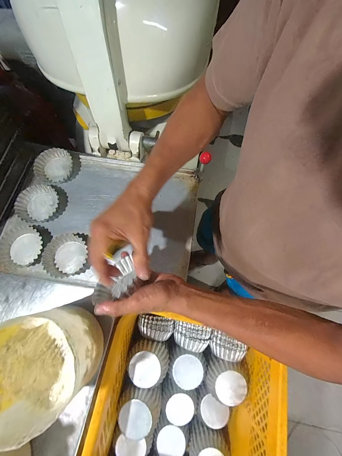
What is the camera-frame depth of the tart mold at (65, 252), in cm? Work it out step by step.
Opposite edges: (41, 257), (87, 257)
Physical size parallel to the image plane ≈ 10.9 cm
Size in pixels = 87 − 41 = 46 px
Focal length ≈ 190 px
Depth = focal length × physical size ÷ size in pixels = 190 × 10.9 ÷ 46 = 45.0 cm
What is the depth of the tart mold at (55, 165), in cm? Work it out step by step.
Opposite edges: (33, 165), (73, 165)
Physical size parallel to the image plane ≈ 10.8 cm
Size in pixels = 73 − 33 = 40 px
Depth = focal length × physical size ÷ size in pixels = 190 × 10.8 ÷ 40 = 51.3 cm
